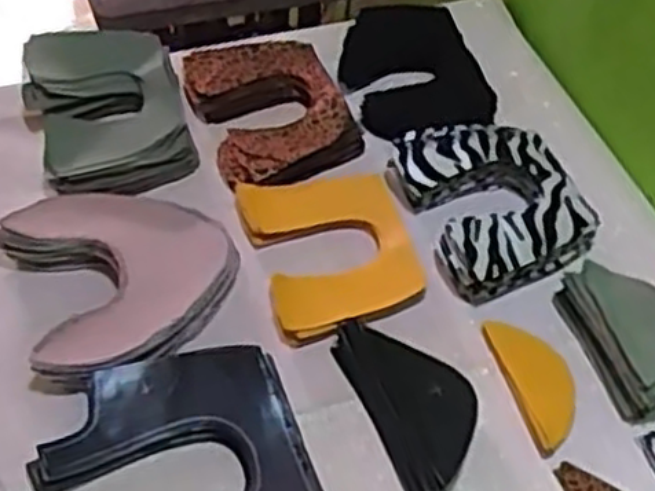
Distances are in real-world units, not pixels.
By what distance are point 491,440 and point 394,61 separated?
1.349 ft

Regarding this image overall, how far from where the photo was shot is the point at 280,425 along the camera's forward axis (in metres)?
0.661

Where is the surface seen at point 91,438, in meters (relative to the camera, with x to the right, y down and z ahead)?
(-0.167, 0.137, 0.652)

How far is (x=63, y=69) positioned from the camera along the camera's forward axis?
86.1 centimetres

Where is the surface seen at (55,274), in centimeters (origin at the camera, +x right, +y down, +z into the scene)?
(-23.4, 2.5, 78.9)

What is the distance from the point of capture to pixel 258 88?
90.6 centimetres

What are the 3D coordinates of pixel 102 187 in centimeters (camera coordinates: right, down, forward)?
(-19.7, -5.1, 80.7)

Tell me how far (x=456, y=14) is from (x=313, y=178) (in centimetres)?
27.4

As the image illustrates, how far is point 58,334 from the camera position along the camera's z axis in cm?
68.1

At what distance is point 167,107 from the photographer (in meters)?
0.852

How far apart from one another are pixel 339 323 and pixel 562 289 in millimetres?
189

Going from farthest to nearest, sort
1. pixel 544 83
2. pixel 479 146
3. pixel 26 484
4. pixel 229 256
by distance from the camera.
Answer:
pixel 544 83 > pixel 479 146 > pixel 229 256 > pixel 26 484

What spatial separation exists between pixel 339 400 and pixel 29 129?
0.396 metres

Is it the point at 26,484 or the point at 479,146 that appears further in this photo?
the point at 479,146

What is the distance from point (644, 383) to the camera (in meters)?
0.697

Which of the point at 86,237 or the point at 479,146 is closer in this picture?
the point at 86,237

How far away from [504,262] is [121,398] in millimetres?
311

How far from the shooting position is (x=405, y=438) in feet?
2.236

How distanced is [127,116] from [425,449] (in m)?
0.410

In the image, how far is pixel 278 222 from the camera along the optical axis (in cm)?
81.7

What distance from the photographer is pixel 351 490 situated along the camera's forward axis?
0.662m

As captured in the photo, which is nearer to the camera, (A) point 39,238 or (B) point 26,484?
(B) point 26,484

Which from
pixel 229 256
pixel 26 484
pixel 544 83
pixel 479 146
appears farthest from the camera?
pixel 544 83
